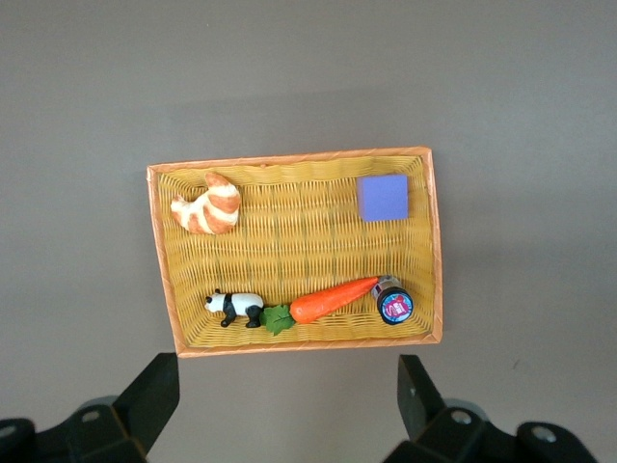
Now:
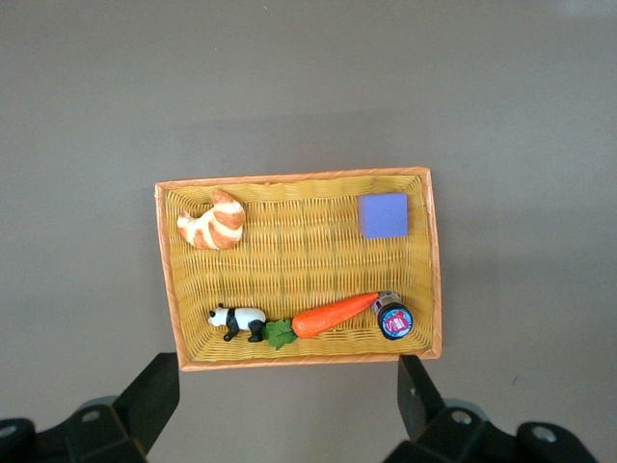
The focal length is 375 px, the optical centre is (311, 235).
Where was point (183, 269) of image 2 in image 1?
[178, 254]
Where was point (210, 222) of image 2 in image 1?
[205, 206]
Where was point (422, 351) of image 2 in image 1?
[422, 336]
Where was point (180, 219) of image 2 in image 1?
[174, 203]
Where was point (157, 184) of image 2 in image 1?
[149, 167]
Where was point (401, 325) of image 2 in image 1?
[401, 310]
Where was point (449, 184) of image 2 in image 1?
[451, 165]
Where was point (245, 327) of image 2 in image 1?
[242, 313]
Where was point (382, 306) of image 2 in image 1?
[381, 290]
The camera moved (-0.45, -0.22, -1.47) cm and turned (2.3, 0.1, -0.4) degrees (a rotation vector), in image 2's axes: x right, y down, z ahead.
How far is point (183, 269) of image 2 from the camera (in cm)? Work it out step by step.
In image 1: (178, 254)
Lens distortion: small
Without the rotation = (178, 254) rotated by (-2.3, -0.1, 0.4) degrees = (177, 268)
Disparity in x = 177 − 183 = -6 px, too small to triangulate
Depth ≈ 57.7 cm
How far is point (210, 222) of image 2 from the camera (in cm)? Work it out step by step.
In image 1: (205, 206)
Lens distortion: small
Without the rotation = (205, 206) rotated by (-2.3, -0.1, 0.4) degrees = (205, 220)
Disparity in x = 205 − 210 = -5 px, too small to triangulate
Depth ≈ 55.3 cm
